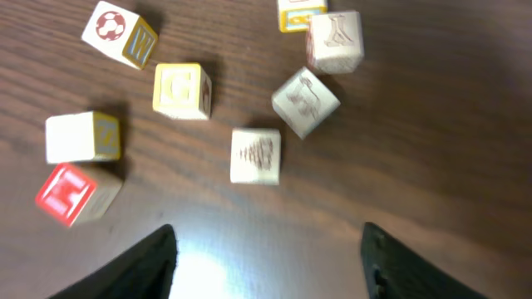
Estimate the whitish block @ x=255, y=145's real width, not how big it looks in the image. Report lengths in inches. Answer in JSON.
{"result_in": 1.1}

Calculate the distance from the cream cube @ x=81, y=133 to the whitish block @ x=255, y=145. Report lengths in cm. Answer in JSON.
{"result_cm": 11.1}

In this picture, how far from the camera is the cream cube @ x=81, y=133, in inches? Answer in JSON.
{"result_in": 6.7}

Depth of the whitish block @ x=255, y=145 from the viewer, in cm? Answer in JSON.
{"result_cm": 16.4}

